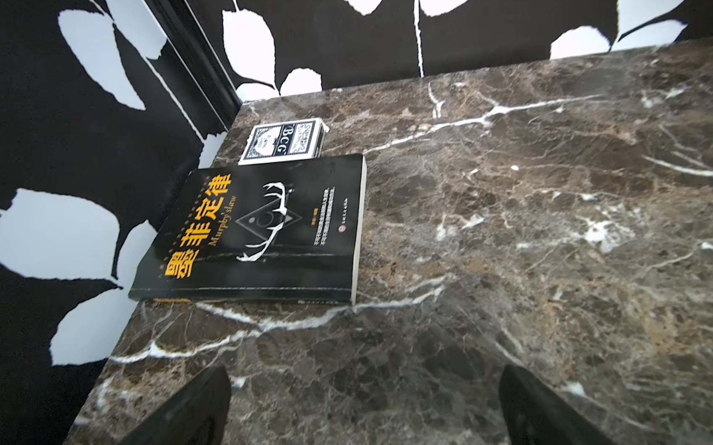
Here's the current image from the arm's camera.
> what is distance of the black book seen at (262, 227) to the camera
Its depth is about 267 millimetres.
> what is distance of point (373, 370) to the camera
Its depth is about 195 millimetres.
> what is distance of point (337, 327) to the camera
Its depth is about 217 millimetres.
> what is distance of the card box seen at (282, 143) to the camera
Its depth is about 331 millimetres.
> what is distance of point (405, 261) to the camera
Its depth is about 236 millimetres.
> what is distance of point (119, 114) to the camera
Its depth is about 299 millimetres.
